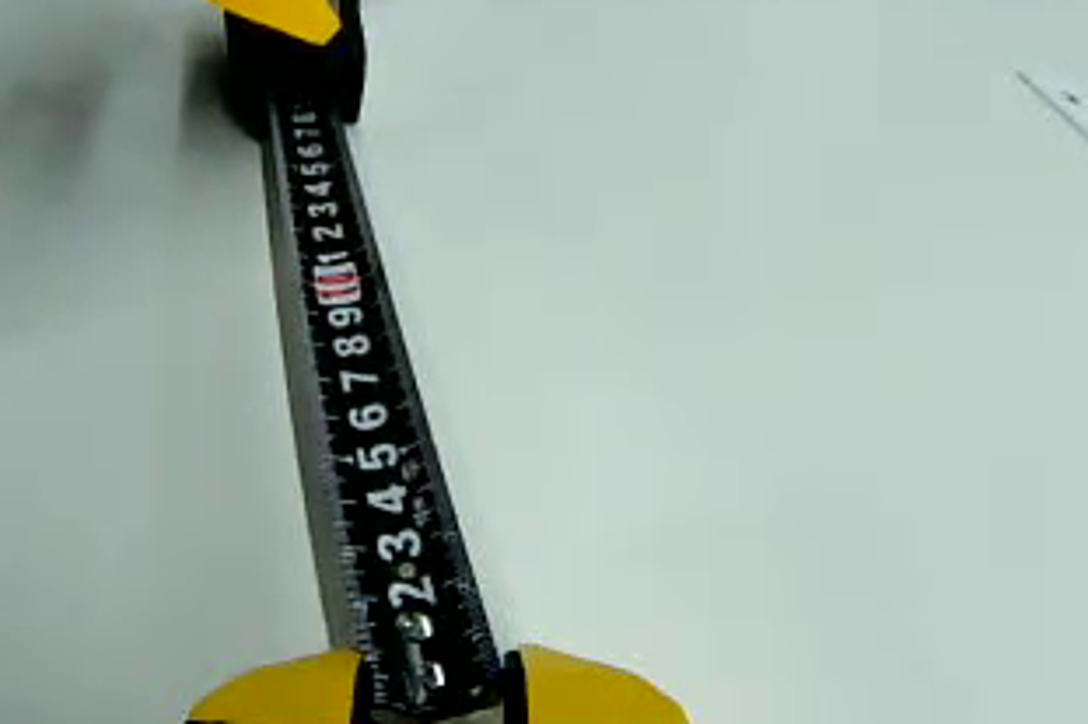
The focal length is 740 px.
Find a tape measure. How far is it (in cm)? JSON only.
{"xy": [386, 533], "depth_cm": 12.6}
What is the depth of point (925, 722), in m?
0.108
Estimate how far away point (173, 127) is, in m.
0.244
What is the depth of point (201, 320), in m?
0.183
